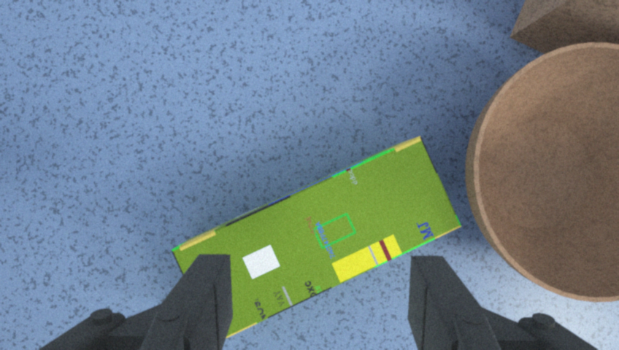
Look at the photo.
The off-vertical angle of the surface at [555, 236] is 44 degrees.
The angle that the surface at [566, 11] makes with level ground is 90 degrees.
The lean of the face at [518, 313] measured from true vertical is 90 degrees.
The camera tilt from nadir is 4 degrees.
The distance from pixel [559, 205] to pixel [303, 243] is 15 centimeters.
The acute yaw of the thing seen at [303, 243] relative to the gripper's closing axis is 25 degrees.
